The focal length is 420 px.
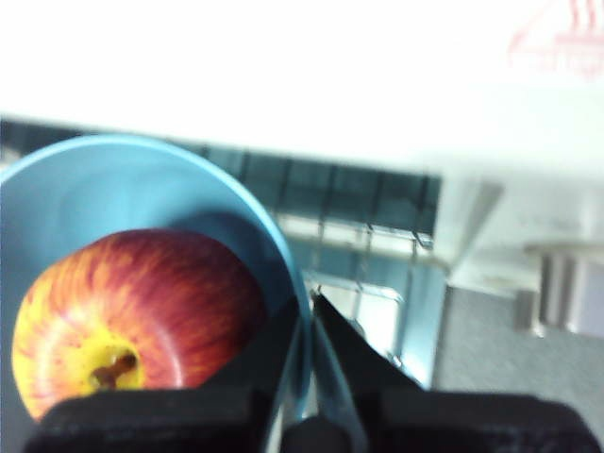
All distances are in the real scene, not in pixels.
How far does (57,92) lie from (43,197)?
61 millimetres

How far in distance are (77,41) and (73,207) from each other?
80 millimetres

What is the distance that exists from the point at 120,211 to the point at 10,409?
75 mm

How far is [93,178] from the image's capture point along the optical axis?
14.1 centimetres

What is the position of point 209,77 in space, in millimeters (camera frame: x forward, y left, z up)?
(78, 18, 27)

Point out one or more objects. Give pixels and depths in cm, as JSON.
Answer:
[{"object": "apple", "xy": [133, 317], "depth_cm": 10.7}]

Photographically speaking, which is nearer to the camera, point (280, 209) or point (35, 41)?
point (35, 41)

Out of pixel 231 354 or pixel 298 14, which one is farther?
pixel 231 354

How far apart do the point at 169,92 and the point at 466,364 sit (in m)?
0.224

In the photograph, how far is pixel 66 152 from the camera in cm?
13.0

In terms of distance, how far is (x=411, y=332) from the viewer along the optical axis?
0.824 ft

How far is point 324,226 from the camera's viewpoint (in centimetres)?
23.1

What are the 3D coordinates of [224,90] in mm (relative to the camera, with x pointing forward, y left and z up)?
(79, 16, 25)

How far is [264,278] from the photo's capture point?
15.0 centimetres

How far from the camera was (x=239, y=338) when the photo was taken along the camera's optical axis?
0.115 metres

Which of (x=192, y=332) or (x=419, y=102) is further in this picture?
(x=192, y=332)

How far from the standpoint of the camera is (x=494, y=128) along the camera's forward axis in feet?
0.214

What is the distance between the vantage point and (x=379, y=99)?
69 mm
